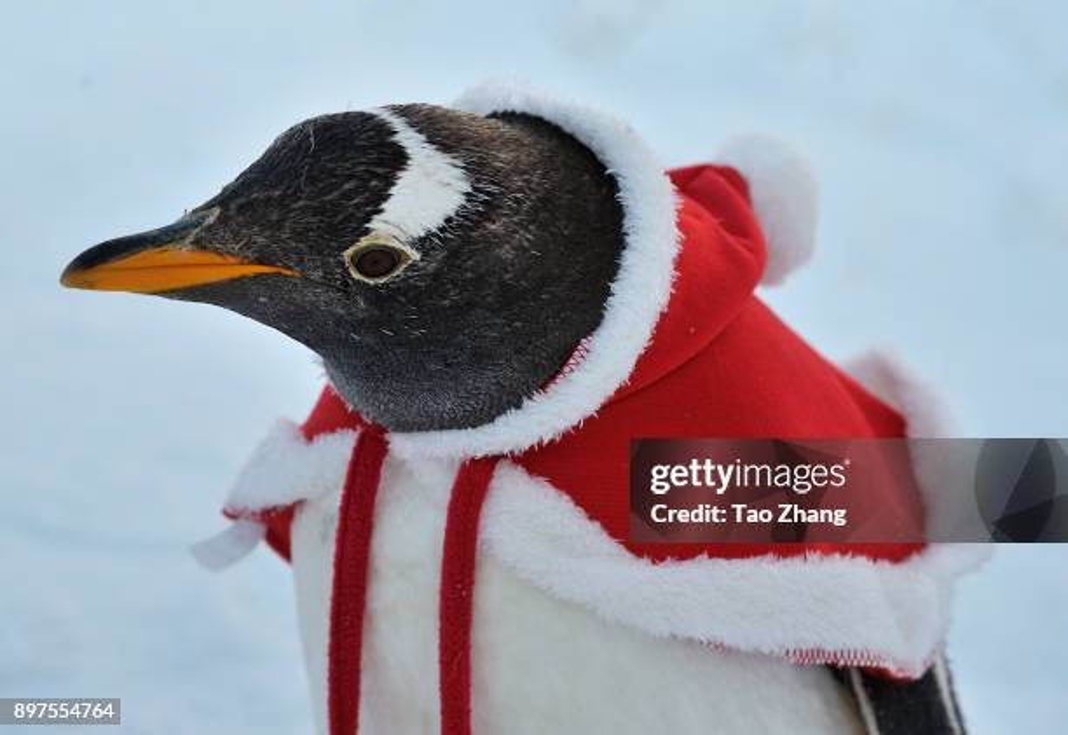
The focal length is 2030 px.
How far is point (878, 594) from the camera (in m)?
0.549
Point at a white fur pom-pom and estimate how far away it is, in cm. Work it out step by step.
Position in the image: (777, 199)
Endpoints: (758, 135), (798, 266)
Size in pixels = √((798 - 758)² + (266 - 135)²) = 137 px
Physical size ≈ 4.4 cm
Depth = focal length × physical size / size in pixels = 2030 × 4.4 / 137 = 65.2 cm
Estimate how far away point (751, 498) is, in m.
0.549
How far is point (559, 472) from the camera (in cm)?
53.7
